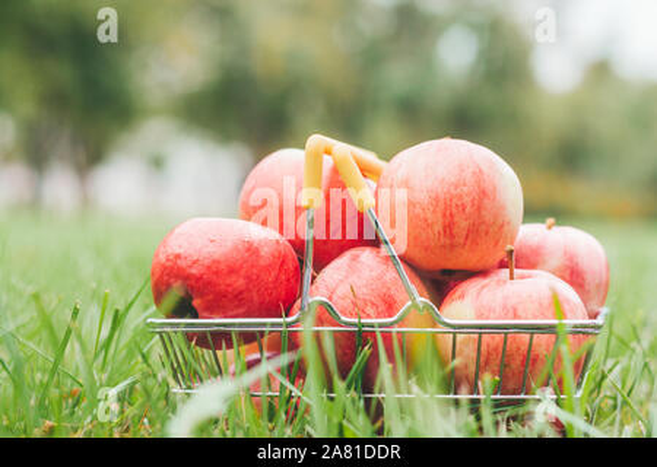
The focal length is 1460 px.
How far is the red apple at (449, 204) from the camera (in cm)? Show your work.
Opposite edges: (375, 204), (524, 204)
True size: about 7.1 cm
Size in pixels = 524 - 375 = 149 px
Distance = focal length * true size / size in pixels = 1460 * 7.1 / 149 = 69.6 cm
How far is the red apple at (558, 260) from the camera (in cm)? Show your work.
Opposite edges: (519, 228), (608, 289)
True size: about 5.4 cm
Size in pixels = sqrt((608 - 519)^2 + (289 - 228)^2) = 108 px
Distance = focal length * true size / size in pixels = 1460 * 5.4 / 108 = 73.0 cm
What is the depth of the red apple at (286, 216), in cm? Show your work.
Opposite edges: (264, 157), (329, 262)
True size: about 6.2 cm
Size in pixels = sqrt((329 - 264)^2 + (262 - 157)^2) = 123 px
Distance = focal length * true size / size in pixels = 1460 * 6.2 / 123 = 73.6 cm
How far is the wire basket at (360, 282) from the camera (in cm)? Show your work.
Opposite edges: (148, 320), (590, 337)
True size: about 19.9 cm
Size in pixels = sqrt((590 - 148)^2 + (337 - 320)^2) = 442 px
Distance = focal length * true size / size in pixels = 1460 * 19.9 / 442 = 65.7 cm
